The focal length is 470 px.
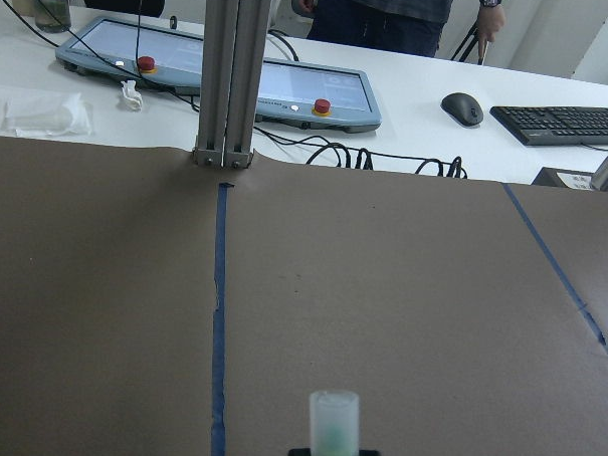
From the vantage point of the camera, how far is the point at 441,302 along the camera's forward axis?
484 mm

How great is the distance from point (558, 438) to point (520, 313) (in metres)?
0.13

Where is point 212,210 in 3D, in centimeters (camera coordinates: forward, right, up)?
(51.8, -10.2, 2.0)

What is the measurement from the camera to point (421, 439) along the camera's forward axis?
0.37m

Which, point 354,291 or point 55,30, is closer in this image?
point 354,291

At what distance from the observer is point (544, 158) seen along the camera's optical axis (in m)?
0.98

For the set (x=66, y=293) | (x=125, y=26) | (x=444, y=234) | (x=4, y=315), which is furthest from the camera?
(x=125, y=26)

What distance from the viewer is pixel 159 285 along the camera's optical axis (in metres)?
0.43

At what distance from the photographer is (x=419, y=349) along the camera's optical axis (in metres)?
0.44

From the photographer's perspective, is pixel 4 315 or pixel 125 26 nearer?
pixel 4 315

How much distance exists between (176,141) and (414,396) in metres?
0.56

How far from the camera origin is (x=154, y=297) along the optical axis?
0.42m

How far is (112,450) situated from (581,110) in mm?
1249

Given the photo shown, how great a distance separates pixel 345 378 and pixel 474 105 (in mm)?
832

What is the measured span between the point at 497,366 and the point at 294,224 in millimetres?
251

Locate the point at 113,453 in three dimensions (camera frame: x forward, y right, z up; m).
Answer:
(0.321, -0.132, -0.156)

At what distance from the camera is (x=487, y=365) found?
17.25 inches

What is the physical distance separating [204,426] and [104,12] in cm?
99.4

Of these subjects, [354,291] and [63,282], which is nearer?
[63,282]

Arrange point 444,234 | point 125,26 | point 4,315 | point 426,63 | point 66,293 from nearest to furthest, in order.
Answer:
point 4,315, point 66,293, point 444,234, point 125,26, point 426,63

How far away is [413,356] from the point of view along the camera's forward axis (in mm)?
429

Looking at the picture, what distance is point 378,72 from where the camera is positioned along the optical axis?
3.709 feet

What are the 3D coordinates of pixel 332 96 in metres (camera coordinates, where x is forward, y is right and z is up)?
(0.936, 0.056, 0.263)
